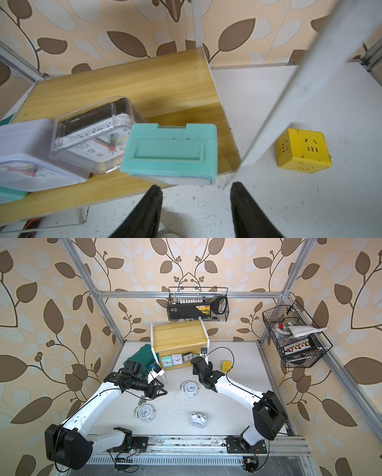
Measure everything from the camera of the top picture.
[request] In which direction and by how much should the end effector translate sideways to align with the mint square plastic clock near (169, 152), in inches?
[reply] Left: 0.6 inches
